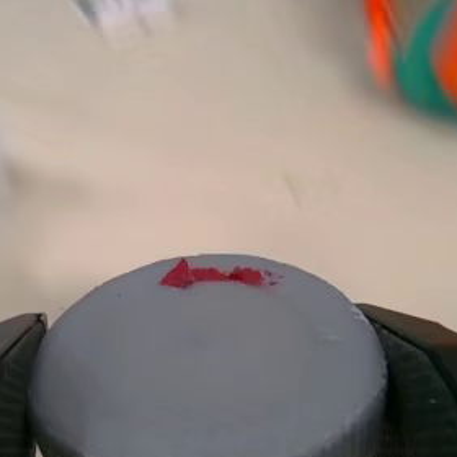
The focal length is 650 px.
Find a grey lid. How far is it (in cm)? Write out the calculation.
Pixel: (204, 412)
Endpoints: (33, 423), (386, 370)
Apparent size = √((386 - 33)² + (423 - 370)²) = 357 px
Real size ≈ 4.5 cm
Depth = focal length · real size / apparent size = 650 · 4.5 / 357 = 8.2 cm
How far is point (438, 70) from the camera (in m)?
0.274
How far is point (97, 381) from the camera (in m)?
0.083
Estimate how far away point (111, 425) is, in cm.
7.6
